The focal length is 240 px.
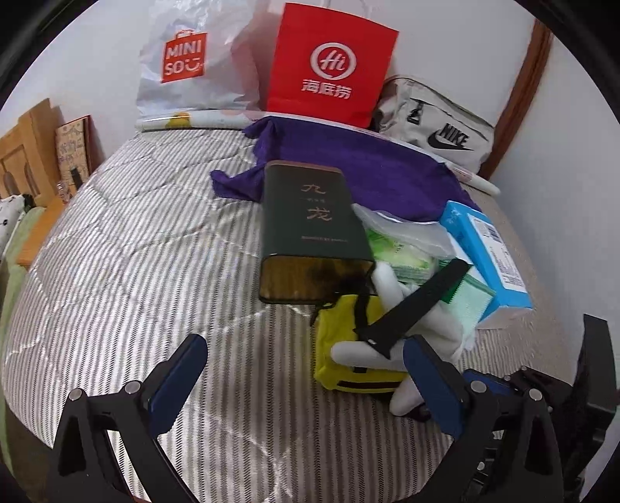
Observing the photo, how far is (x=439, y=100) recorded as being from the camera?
1.242 ft

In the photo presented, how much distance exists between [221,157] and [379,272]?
28.1cm

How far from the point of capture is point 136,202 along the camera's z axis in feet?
0.74

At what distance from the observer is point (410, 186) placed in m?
0.35

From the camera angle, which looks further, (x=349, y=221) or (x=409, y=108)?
(x=409, y=108)

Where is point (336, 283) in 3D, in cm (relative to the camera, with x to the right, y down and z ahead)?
(2.2, 1.1, 17.5)

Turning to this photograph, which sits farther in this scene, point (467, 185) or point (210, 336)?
point (467, 185)

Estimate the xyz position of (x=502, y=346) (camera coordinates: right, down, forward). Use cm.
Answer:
(24.8, 9.8, 21.2)

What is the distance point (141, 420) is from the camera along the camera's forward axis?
0.05 m

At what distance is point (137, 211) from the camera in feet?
0.72

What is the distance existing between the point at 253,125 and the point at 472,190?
0.53 meters

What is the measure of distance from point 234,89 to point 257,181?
26.9 centimetres

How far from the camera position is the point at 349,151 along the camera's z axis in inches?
15.18

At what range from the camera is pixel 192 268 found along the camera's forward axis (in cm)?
19.4

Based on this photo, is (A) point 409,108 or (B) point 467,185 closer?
(A) point 409,108

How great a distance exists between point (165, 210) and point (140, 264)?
75mm

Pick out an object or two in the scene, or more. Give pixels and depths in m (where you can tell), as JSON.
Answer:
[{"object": "Miniso bag", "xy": [186, 65]}, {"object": "striped bed", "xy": [127, 248], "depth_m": 0.189}, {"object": "yellow pouch", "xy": [348, 371], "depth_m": 0.146}, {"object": "Nike bag", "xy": [438, 124], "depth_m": 0.401}, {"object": "dark green tin", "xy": [310, 228], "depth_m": 0.159}, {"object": "red paper bag", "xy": [329, 62]}]

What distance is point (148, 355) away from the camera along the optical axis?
0.465 feet
